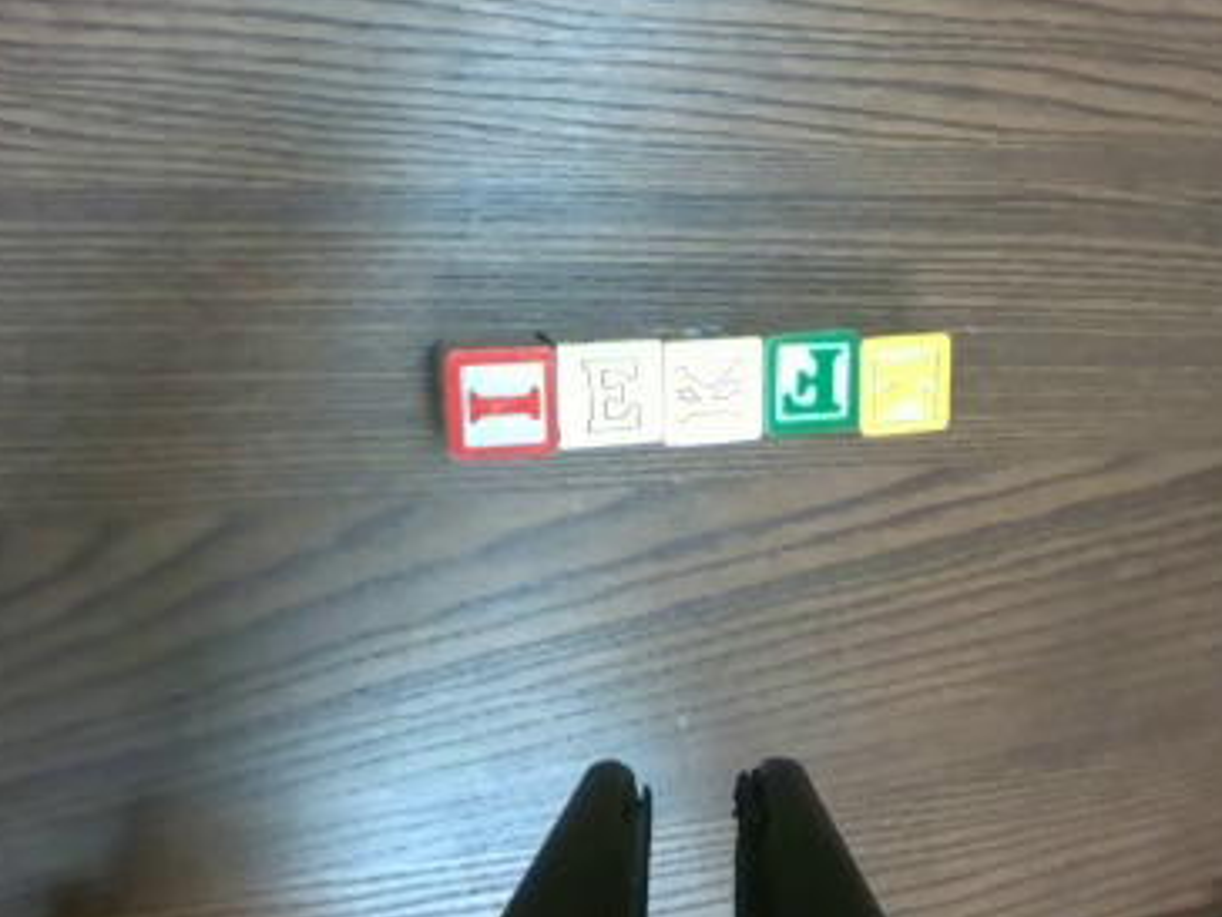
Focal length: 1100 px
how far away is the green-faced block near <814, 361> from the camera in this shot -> That's 31.9 cm.
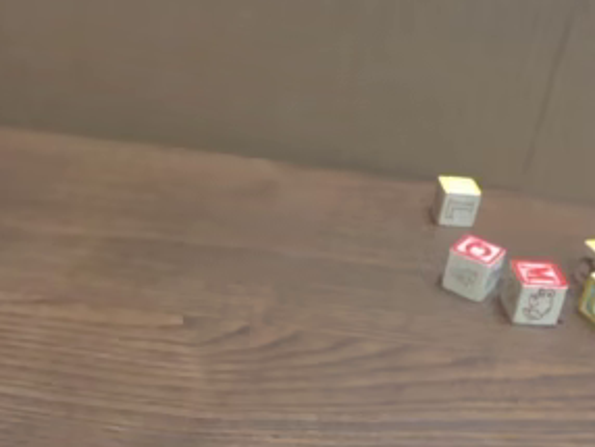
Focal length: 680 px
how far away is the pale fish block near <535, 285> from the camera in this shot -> That's 42.2 cm.
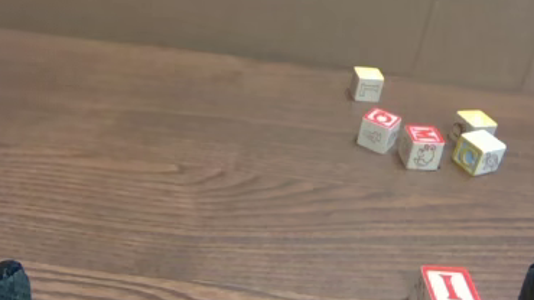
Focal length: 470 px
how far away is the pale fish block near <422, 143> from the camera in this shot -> That's 42.1 cm.
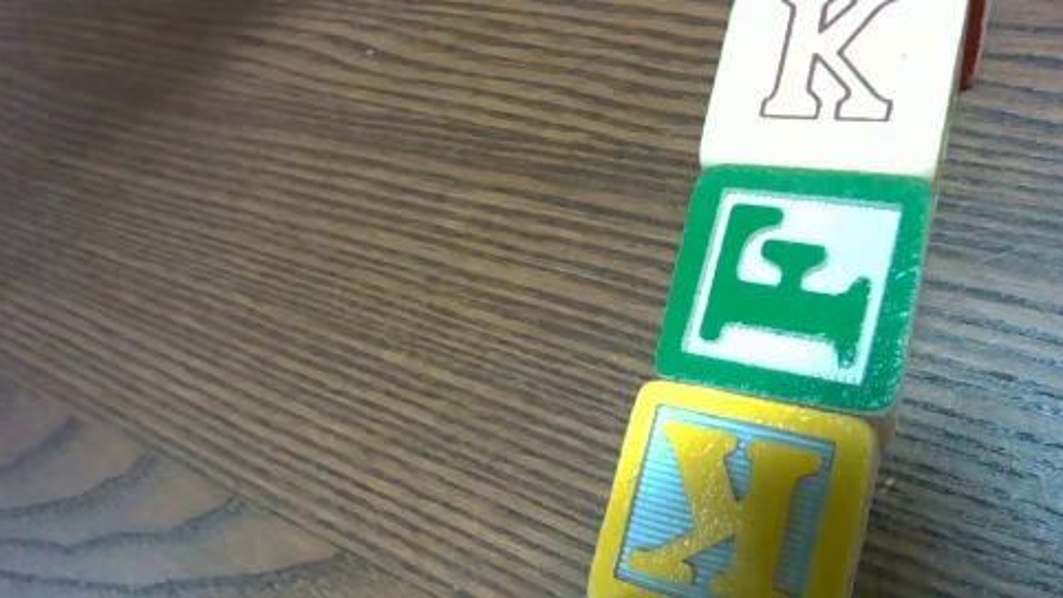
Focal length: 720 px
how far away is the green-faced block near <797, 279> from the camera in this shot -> That's 8.8 cm.
